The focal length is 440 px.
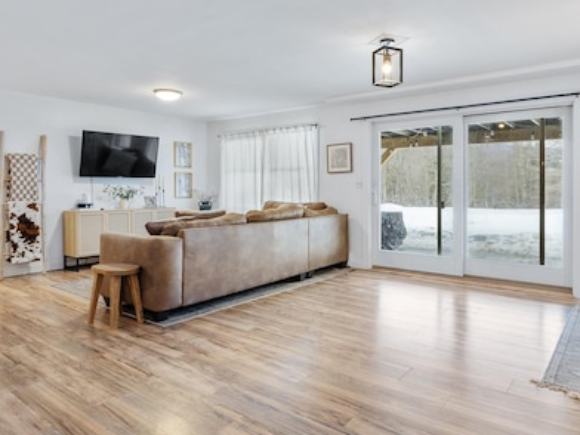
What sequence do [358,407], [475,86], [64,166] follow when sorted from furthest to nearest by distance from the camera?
[64,166] → [475,86] → [358,407]

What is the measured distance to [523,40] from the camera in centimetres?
367

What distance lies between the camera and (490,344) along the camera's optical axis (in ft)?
9.80

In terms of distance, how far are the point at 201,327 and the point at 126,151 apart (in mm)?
4187

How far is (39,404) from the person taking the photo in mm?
2301

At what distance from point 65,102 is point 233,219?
12.0ft

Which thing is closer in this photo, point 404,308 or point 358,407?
point 358,407

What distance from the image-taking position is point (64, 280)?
5.57 m

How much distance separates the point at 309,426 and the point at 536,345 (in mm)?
1855

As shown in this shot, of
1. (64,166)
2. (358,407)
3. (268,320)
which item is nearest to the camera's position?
(358,407)

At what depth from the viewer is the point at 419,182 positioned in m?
5.69

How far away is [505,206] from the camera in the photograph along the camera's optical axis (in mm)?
4980

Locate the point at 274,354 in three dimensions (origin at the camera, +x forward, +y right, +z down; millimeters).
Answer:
(2929, -95, 905)

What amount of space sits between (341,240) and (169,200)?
3255mm

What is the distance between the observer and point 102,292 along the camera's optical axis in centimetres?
413

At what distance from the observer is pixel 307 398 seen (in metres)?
2.28

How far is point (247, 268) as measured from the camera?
4.50 m

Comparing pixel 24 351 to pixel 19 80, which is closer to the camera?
pixel 24 351

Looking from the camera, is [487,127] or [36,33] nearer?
[36,33]

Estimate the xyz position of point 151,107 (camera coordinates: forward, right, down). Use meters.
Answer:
(6.94, -2.07, -1.66)

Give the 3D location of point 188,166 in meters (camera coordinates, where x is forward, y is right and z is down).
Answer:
(7.98, -1.75, -0.89)

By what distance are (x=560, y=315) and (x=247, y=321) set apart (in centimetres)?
264

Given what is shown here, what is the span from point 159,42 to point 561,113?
13.4 ft
